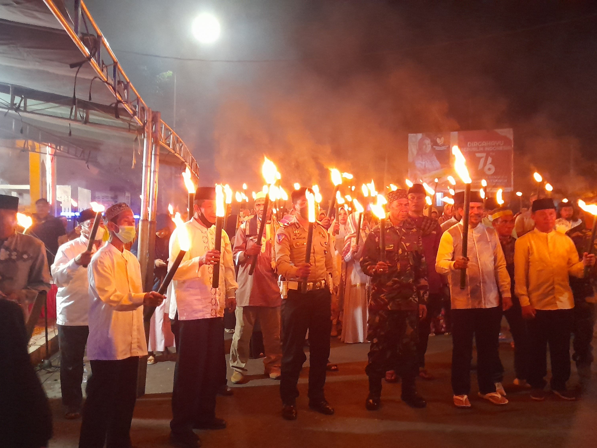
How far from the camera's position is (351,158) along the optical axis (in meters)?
23.5

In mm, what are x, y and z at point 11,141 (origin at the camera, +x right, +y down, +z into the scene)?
(-7920, -2295, 14102)

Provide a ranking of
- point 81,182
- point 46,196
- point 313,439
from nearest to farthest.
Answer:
1. point 313,439
2. point 46,196
3. point 81,182

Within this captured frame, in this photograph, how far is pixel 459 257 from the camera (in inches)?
189

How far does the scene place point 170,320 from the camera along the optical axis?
6.66 m

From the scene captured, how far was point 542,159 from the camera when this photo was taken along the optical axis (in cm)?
2185

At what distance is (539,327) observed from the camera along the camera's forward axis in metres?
5.55

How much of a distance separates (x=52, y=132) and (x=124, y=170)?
14.6ft

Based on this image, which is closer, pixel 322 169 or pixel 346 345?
pixel 346 345

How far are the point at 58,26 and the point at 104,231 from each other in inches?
91.3

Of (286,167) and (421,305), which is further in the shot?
(286,167)

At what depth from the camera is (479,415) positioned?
508 cm

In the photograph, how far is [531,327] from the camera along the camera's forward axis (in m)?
5.64

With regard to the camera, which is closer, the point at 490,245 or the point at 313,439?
the point at 313,439

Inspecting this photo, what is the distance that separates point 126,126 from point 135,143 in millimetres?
507

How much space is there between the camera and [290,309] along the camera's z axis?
522cm

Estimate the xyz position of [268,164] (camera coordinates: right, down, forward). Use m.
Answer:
(-0.28, -0.56, 4.66)

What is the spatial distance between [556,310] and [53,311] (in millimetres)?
8579

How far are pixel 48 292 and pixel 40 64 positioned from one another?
157 inches

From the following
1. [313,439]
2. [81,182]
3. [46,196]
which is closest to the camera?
[313,439]

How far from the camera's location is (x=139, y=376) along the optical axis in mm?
5986

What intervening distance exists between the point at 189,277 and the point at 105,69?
393 centimetres

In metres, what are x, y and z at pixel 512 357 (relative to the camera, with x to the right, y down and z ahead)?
(3.39, 2.11, 7.56)
